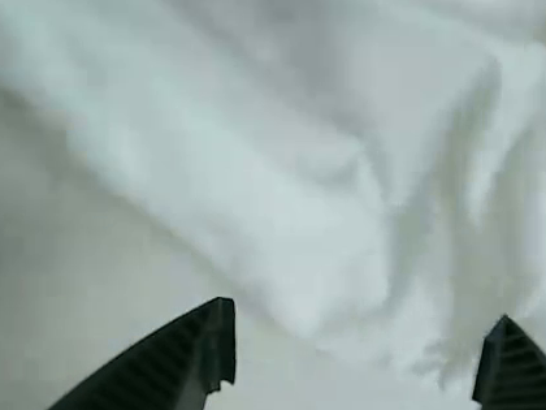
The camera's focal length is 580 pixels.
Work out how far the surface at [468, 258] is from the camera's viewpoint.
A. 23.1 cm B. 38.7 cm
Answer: A. 23.1 cm
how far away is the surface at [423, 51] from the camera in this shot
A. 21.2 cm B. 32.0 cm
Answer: A. 21.2 cm
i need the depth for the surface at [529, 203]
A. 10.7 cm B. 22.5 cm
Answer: B. 22.5 cm
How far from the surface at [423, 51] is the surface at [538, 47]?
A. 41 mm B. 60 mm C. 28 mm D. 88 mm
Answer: A. 41 mm
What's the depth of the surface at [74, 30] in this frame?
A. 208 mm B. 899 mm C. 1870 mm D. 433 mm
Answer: A. 208 mm
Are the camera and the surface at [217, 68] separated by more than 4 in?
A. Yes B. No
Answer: A. Yes
